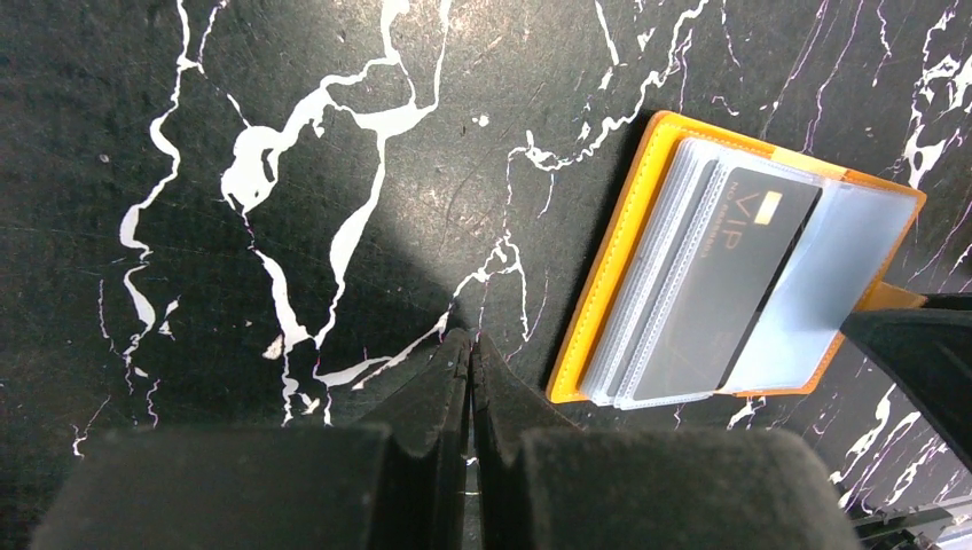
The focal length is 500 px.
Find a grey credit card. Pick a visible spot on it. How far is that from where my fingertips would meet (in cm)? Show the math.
Where the fingertips would meet: pixel (469, 338), depth: about 14.9 cm
Grey credit card: pixel (763, 206), depth: about 16.2 cm
Forward = object depth - fingertip depth = 16.2 - 14.9 = 1.3 cm
Right of the fingertips: about 9.7 cm
Down from the fingertips: about -4.2 cm
Total distance = sqrt(forward^2 + right^2 + down^2) = sqrt(1.3^2 + 9.7^2 + (-4.2)^2) = 10.6 cm
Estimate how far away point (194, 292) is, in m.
0.121
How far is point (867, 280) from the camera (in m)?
0.214
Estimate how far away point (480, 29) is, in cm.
12.0
